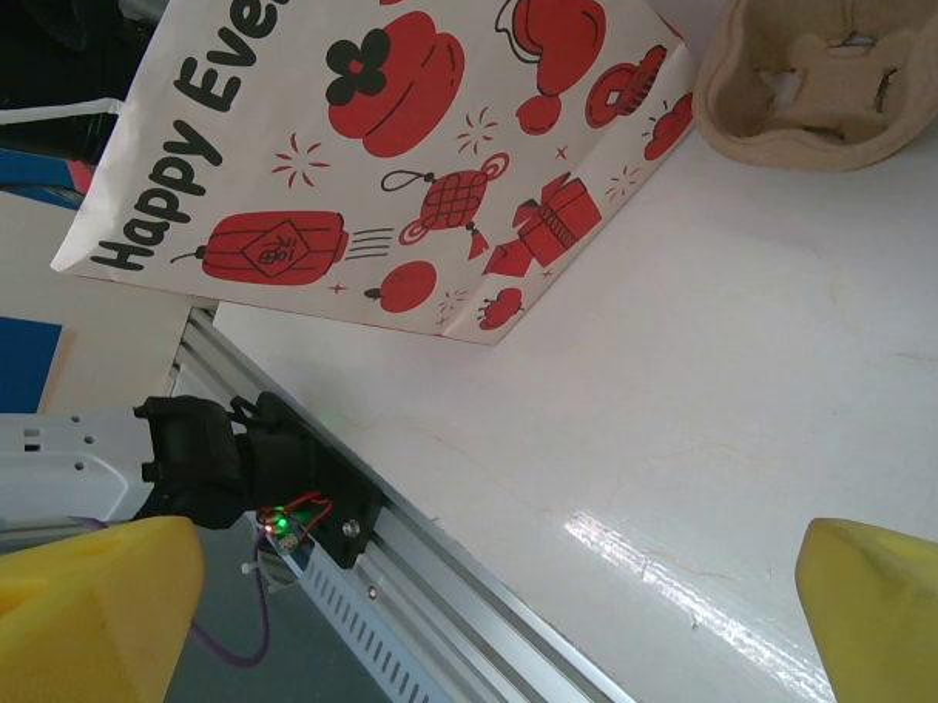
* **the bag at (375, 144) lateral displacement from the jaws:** left 50 mm
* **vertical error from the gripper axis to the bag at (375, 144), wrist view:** up 30 mm
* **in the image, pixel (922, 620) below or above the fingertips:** below
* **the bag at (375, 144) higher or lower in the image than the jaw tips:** higher
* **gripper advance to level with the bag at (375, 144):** 187 mm
